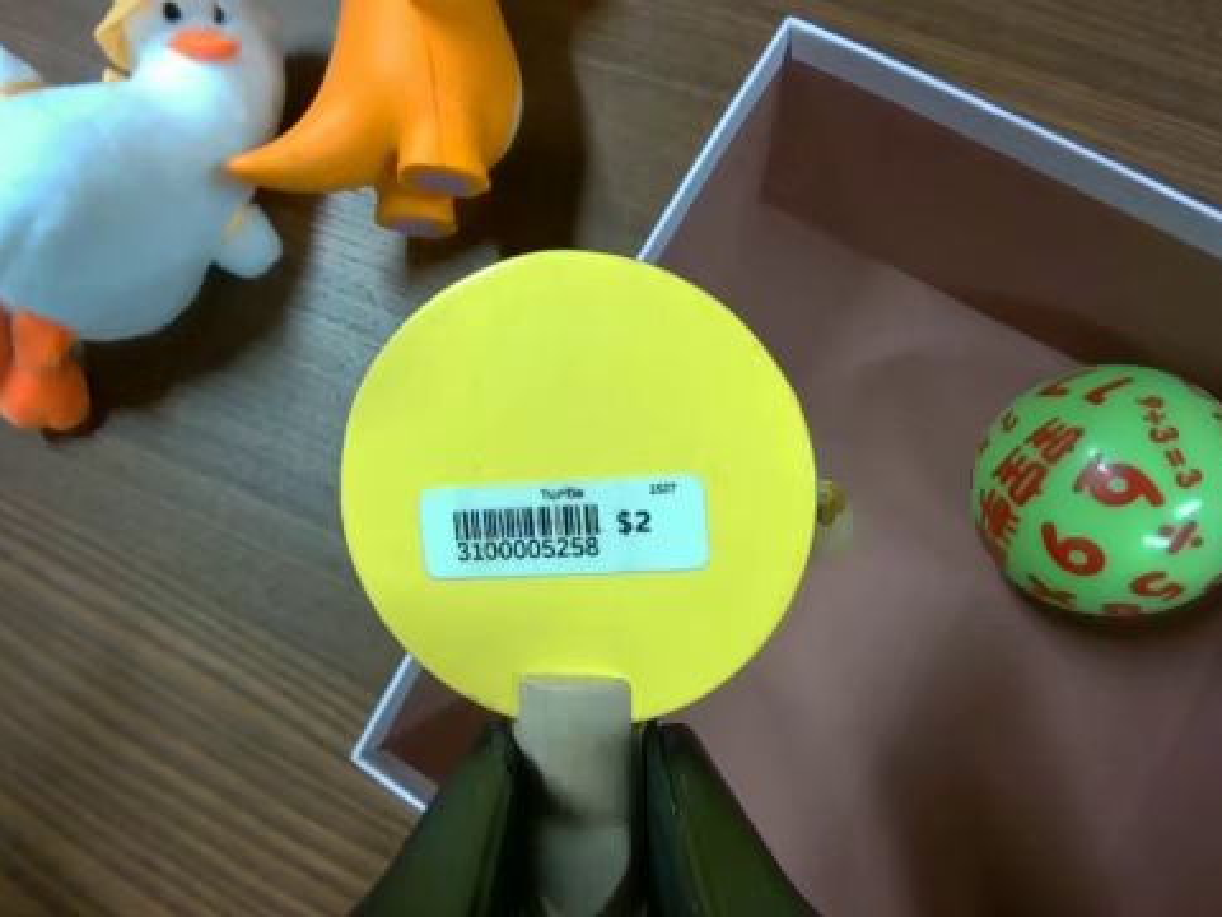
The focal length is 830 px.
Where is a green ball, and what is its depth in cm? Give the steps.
Position in the image: (1121, 480)
Opposite edges: (1117, 365), (1117, 615)
Span in the image = 615 - 365 = 250 px
Physical span ≈ 6.2 cm
Depth = focal length · physical span / span in the image = 830 · 6.2 / 250 = 20.6 cm
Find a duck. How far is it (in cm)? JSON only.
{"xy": [80, 207], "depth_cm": 23.0}
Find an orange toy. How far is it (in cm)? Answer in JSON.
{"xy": [408, 126], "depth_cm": 23.1}
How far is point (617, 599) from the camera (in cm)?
8.5
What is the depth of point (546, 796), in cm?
8.3
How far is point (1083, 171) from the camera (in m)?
0.178
